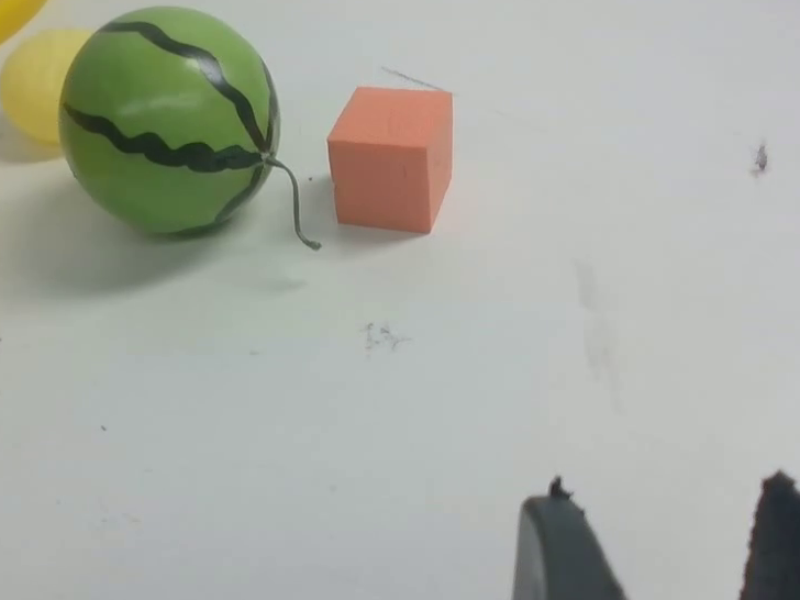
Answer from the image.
Query: Width across the watermelon ball at (168, 103), please.
Result: ~7.4 cm
Query: What is the depth value of the watermelon ball at (168, 103)?
Result: ~31.7 cm
